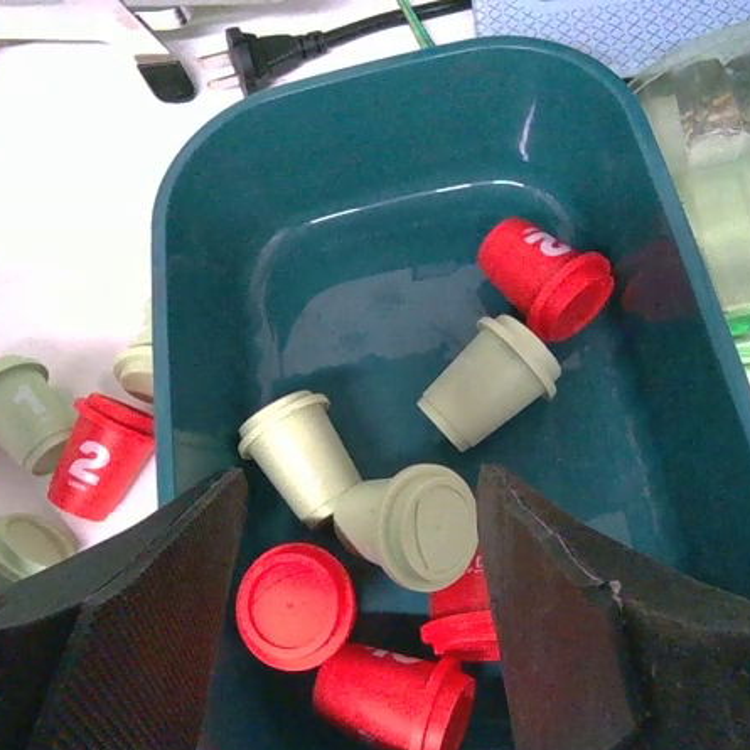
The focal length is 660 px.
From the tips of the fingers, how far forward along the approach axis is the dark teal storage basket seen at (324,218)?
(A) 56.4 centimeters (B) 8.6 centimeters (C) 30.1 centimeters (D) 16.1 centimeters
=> D
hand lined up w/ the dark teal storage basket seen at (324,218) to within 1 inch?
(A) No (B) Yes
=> A
